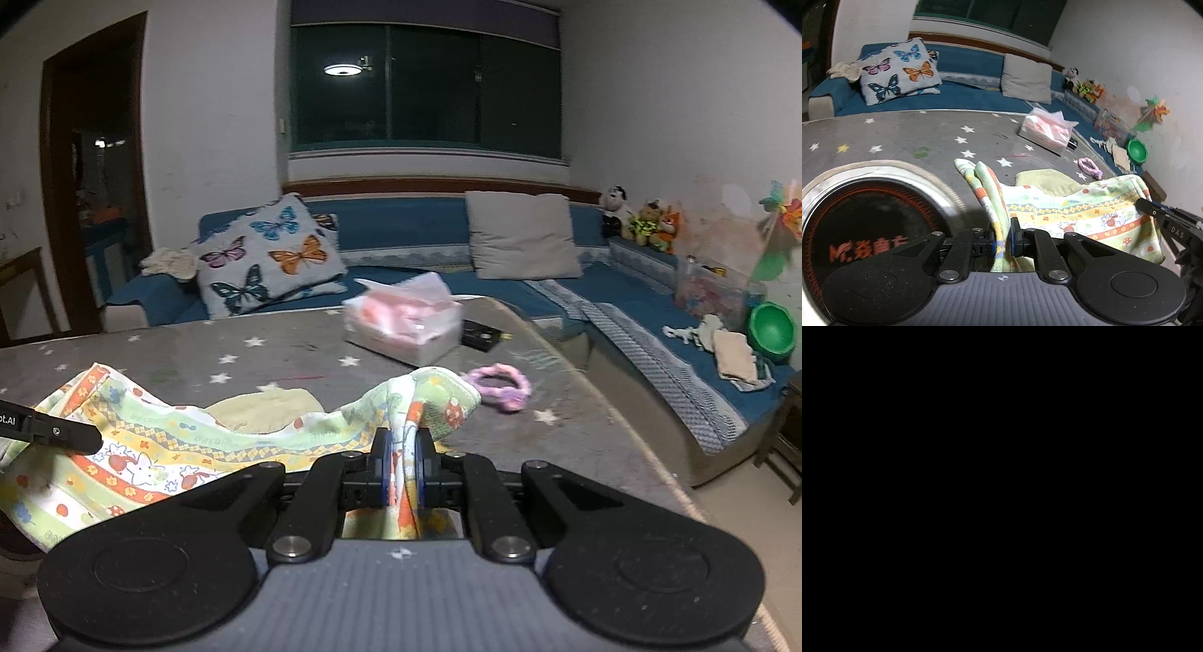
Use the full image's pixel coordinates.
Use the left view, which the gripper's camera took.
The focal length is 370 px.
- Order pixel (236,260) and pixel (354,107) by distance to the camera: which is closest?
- Pixel (236,260)
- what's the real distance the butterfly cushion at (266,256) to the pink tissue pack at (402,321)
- 121 cm
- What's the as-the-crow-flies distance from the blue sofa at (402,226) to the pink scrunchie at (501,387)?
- 156 cm
